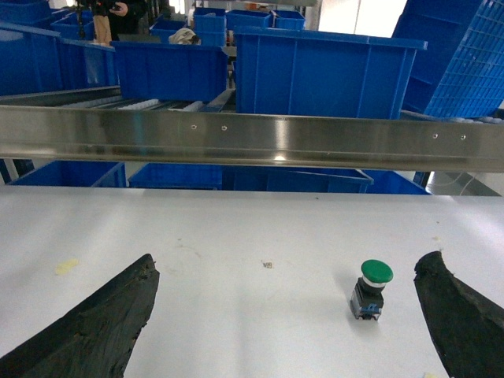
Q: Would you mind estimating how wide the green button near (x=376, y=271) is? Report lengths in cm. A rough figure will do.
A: I'd say 4 centimeters.
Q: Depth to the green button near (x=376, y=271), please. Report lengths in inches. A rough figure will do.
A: I'd estimate 15 inches.
